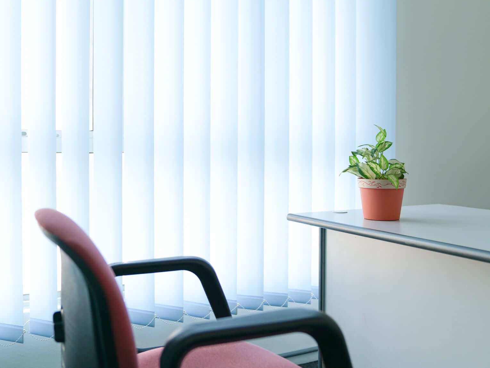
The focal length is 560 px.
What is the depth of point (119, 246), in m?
1.715
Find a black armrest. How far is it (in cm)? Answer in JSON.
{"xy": [182, 265], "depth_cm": 122.4}
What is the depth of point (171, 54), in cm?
178.8
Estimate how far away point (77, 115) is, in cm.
167.1
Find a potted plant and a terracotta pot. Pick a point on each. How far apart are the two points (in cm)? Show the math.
Potted plant: pixel (378, 179), depth ~ 142.2 cm
Terracotta pot: pixel (381, 198), depth ~ 143.4 cm
Offset across the image ~ 5.1 cm
Depth offset = 143.4 - 142.2 = 1.2 cm
Total distance = sqrt(offset across the image**2 + depth offset**2) = sqrt(5.1**2 + 1.2**2) = 5.2 cm
